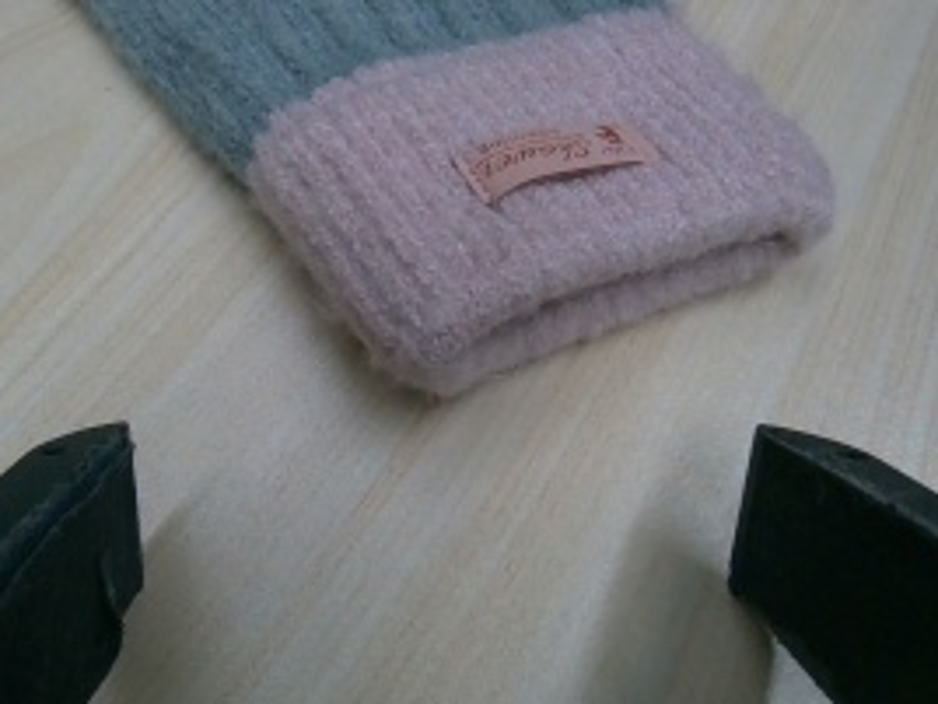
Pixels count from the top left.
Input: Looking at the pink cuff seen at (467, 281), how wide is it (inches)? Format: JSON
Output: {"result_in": 2.1}
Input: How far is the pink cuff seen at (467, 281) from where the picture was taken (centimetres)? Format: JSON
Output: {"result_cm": 10.2}
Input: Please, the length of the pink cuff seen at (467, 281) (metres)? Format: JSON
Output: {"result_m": 0.079}
